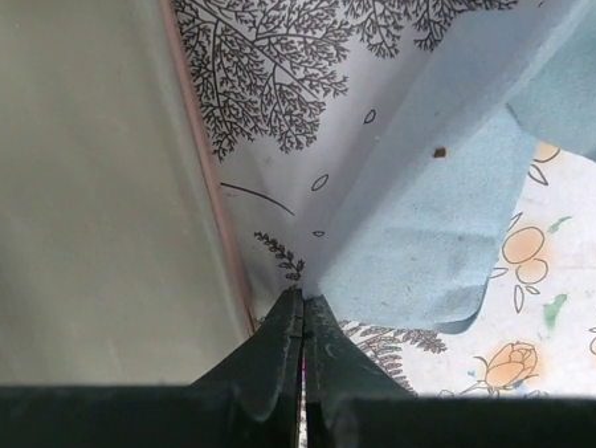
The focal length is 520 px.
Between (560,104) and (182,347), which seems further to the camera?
(182,347)

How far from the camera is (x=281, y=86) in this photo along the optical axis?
0.129 m

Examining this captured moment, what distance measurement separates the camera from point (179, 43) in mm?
122

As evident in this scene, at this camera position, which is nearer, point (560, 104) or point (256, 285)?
point (560, 104)

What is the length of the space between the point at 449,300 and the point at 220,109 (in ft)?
0.281

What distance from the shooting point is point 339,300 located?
15.1cm

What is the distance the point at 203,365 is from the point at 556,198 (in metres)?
0.116

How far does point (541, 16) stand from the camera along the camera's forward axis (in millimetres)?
99

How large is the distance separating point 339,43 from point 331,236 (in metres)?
0.051

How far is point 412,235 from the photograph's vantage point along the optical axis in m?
0.144

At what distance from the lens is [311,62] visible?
12.7 centimetres

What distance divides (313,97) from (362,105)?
13 millimetres

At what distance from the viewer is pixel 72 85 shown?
125 millimetres

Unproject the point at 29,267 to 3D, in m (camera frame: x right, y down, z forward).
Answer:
(-0.073, 0.012, 0.142)

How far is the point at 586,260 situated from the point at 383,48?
0.295ft

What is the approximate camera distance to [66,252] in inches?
5.55

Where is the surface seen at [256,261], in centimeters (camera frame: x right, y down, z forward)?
(-1.2, 1.1, 14.7)

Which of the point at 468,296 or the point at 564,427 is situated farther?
the point at 468,296

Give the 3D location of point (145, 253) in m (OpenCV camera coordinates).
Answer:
(-0.042, 0.008, 0.143)

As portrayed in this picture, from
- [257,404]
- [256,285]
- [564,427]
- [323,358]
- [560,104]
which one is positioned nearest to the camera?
[564,427]

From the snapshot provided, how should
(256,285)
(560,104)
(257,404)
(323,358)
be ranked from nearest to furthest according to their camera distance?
(257,404) < (323,358) < (560,104) < (256,285)

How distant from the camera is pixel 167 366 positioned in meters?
0.158

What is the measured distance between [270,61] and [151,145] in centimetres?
3.6
